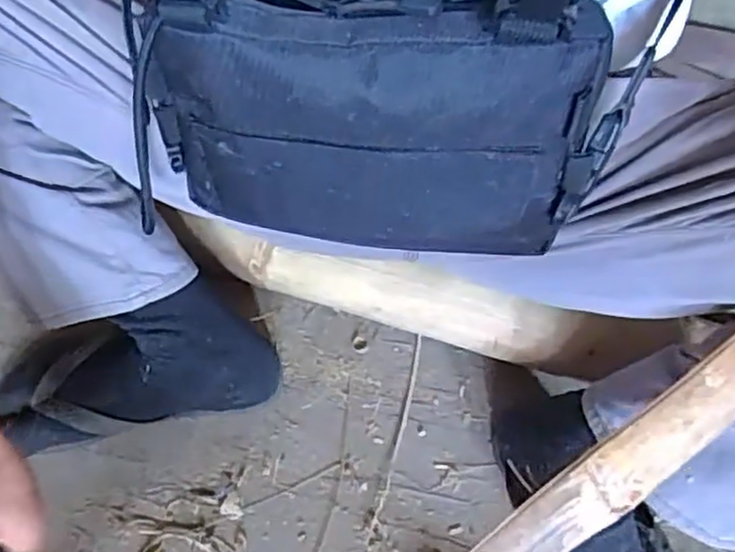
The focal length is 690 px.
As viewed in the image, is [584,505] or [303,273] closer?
[584,505]

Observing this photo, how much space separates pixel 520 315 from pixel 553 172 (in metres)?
0.251

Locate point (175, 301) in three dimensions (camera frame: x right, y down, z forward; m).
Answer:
(-0.148, 0.020, 0.523)

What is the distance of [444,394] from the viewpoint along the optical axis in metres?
0.653

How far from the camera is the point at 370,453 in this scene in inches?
23.96

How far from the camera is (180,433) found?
0.595 m

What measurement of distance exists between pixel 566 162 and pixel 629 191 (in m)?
0.092

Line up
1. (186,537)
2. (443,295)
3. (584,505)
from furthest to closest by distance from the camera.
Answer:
(443,295) → (186,537) → (584,505)

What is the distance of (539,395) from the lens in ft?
2.189

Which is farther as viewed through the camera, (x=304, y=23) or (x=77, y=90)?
(x=77, y=90)

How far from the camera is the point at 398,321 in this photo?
24.74 inches

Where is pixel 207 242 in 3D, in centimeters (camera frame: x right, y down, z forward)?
(-14.7, -3.1, 62.6)

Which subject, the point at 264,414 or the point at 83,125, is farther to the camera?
the point at 264,414

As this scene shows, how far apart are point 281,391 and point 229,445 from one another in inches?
2.65

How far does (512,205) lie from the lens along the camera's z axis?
15.57 inches

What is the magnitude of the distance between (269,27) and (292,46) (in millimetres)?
15

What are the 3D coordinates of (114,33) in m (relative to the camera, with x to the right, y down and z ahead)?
(-0.172, -0.165, 0.447)

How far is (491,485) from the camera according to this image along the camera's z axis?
1.983 feet

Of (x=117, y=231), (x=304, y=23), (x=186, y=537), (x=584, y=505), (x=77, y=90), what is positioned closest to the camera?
(x=584, y=505)

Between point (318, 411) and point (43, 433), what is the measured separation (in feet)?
0.756

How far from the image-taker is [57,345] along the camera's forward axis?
578 millimetres

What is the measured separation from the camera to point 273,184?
400 mm

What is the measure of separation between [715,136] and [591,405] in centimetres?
20.2
